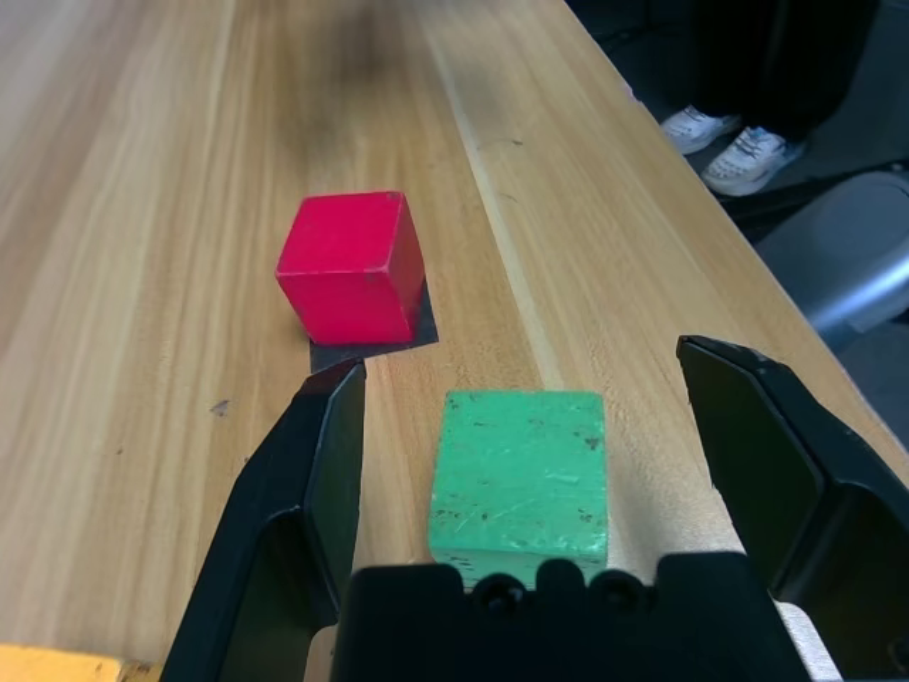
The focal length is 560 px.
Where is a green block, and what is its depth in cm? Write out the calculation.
Location: (519, 489)
Endpoints: (433, 488), (605, 488)
Size in the image = 605 − 433 = 172 px
Physical size ≈ 3.9 cm
Depth = focal length × physical size / size in the image = 560 × 3.9 / 172 = 12.7 cm
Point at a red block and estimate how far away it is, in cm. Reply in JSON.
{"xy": [348, 273], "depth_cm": 18.2}
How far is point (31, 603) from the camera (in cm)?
17.2
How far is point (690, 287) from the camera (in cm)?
20.5
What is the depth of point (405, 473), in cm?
18.0
